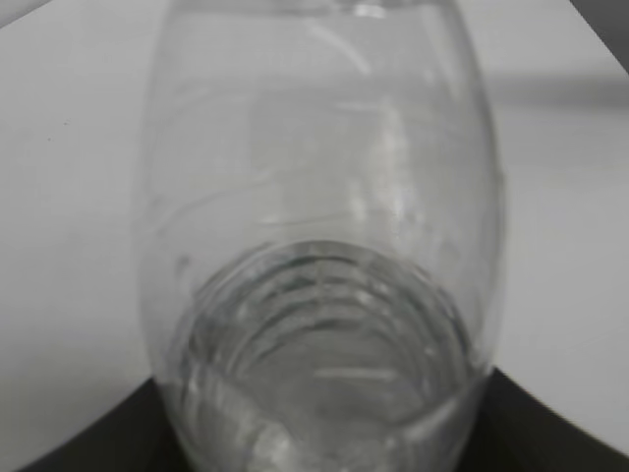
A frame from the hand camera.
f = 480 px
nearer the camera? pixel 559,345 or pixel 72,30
pixel 559,345
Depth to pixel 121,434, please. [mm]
75
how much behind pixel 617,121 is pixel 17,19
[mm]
169
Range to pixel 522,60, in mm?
371
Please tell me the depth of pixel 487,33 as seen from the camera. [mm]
414
